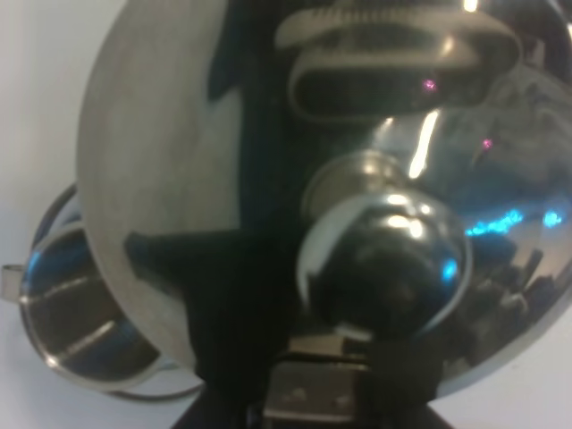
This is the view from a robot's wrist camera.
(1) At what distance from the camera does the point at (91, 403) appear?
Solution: 0.245 meters
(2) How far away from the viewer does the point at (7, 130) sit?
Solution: 0.234 meters
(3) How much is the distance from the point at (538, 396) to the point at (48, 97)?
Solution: 0.232 meters
